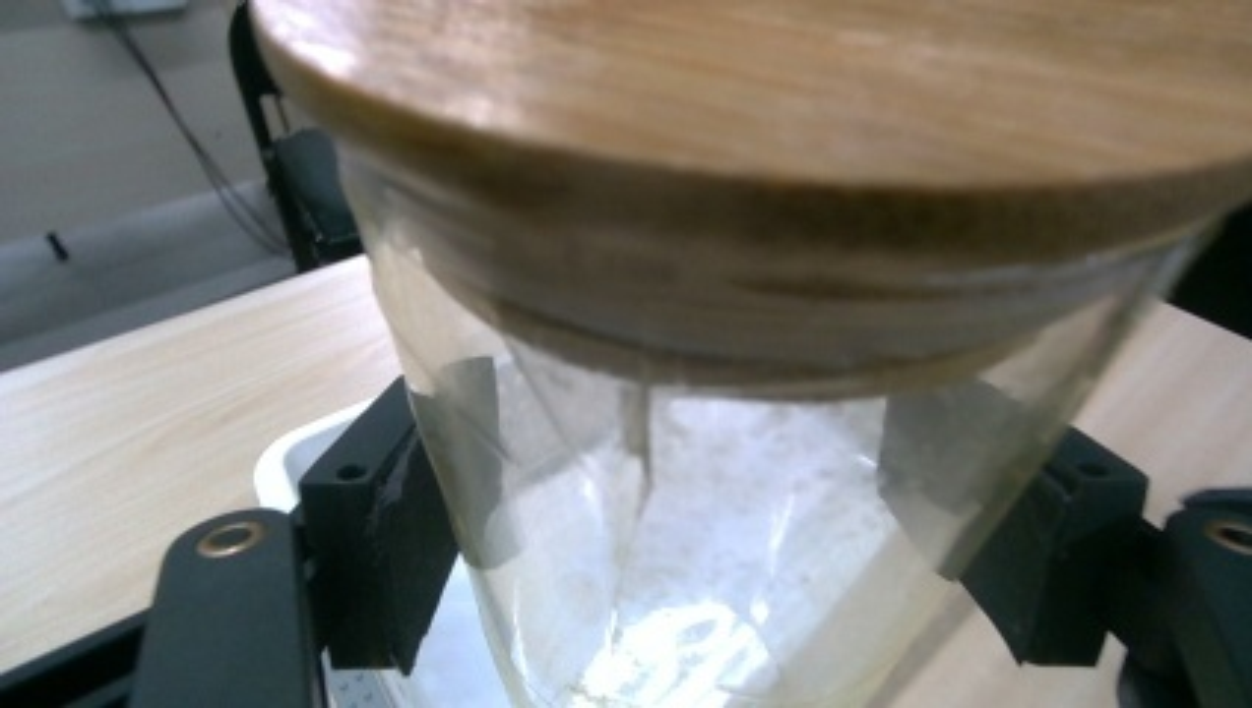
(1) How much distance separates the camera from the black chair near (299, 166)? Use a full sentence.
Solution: The distance from the camera to the black chair near (299, 166) comes out to 97.9 centimeters.
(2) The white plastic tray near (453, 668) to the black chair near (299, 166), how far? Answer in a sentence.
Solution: Measured point to point, the white plastic tray near (453, 668) and the black chair near (299, 166) are 94.4 centimeters apart.
